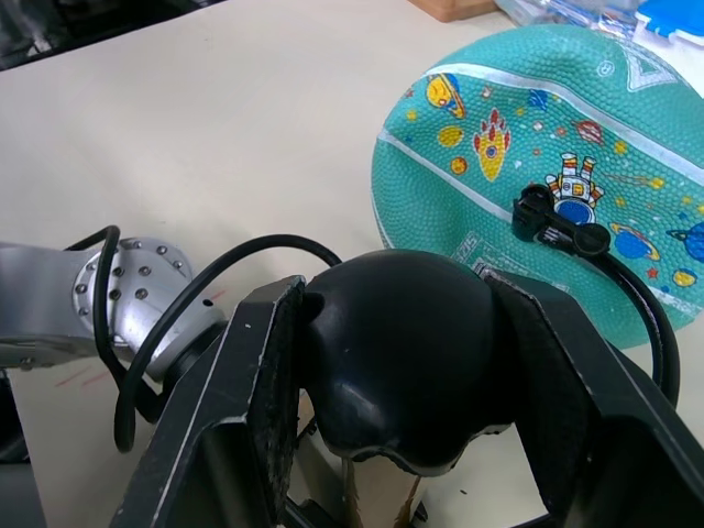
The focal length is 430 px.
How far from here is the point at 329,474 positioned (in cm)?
23.0

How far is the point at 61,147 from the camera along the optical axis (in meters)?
0.432

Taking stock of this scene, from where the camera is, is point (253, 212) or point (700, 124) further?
point (253, 212)

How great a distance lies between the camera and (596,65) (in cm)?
17.6

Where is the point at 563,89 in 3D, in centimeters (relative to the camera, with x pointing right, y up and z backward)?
(9.2, 7.4, -18.4)

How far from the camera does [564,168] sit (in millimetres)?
195

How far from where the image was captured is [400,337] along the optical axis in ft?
0.250

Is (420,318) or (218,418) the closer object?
(218,418)

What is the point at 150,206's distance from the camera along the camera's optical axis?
0.366m

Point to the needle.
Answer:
[547,219]

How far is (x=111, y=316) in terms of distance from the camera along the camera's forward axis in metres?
0.204

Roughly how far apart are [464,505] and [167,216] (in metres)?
0.303

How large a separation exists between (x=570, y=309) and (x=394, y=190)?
15.5cm

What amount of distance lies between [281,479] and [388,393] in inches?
0.90

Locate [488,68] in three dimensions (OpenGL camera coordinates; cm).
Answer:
(6.1, 8.7, -19.2)

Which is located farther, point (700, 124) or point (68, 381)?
point (68, 381)

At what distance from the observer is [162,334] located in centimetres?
17.9
